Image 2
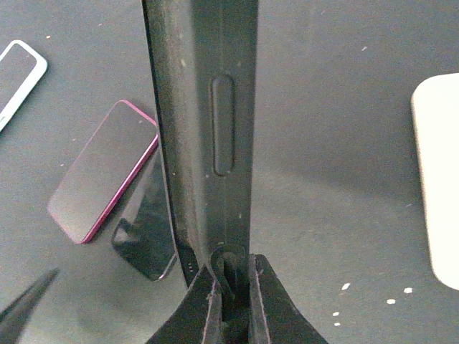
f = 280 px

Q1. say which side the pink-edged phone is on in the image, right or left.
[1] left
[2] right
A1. 1

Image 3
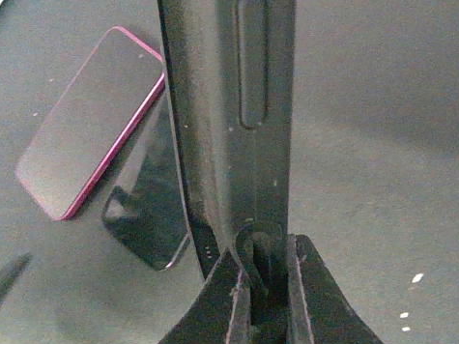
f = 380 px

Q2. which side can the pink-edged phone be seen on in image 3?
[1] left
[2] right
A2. 1

